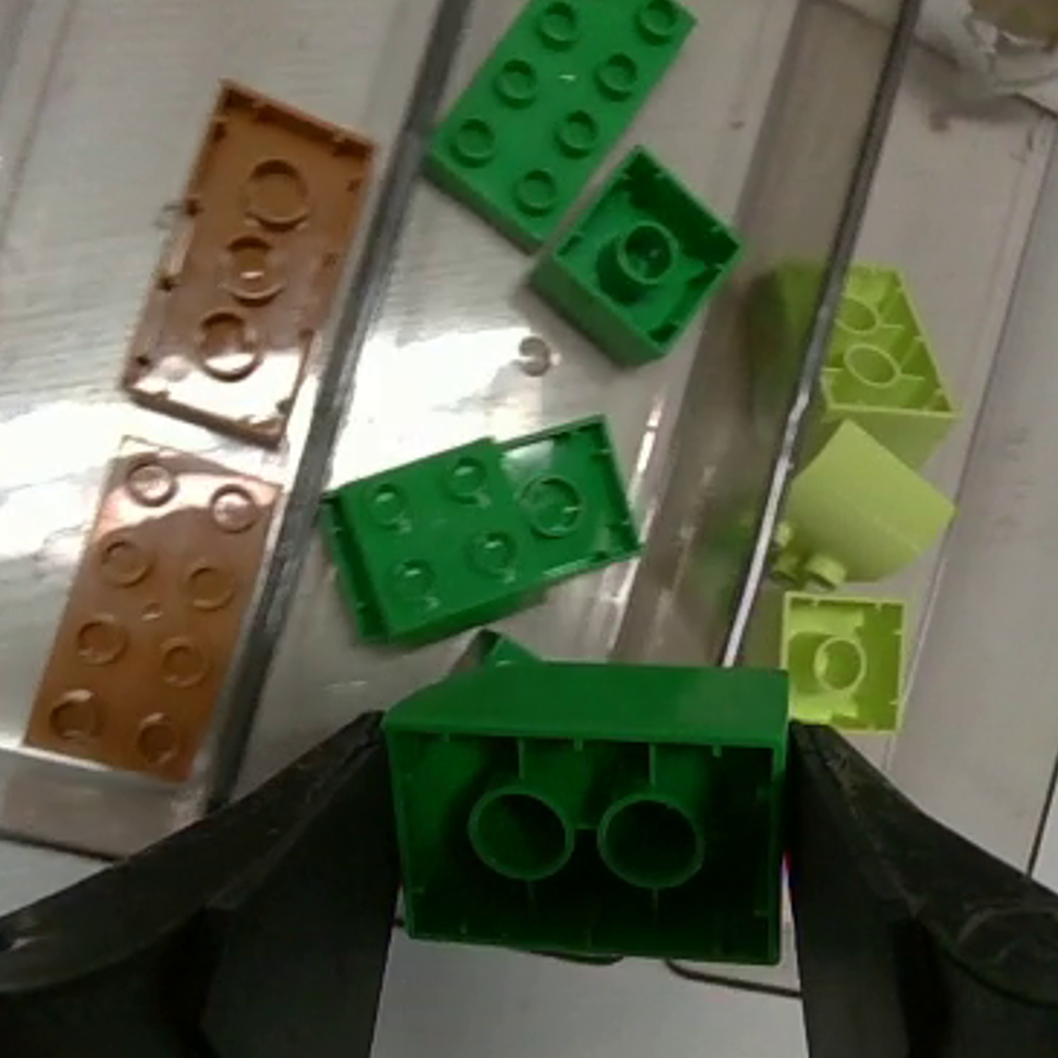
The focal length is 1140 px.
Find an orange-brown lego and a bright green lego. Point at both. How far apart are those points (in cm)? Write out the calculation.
Orange-brown lego: pixel (242, 291), depth ~ 22.4 cm
Bright green lego: pixel (589, 44), depth ~ 24.3 cm
Gap across the image ~ 9.0 cm
Depth gap = 24.3 - 22.4 = 1.9 cm
Distance = sqrt(gap across the image**2 + depth gap**2) = sqrt(9.0**2 + 1.9**2) = 9.2 cm
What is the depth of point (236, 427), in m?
0.225
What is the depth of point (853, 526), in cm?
23.6
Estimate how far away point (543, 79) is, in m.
0.240
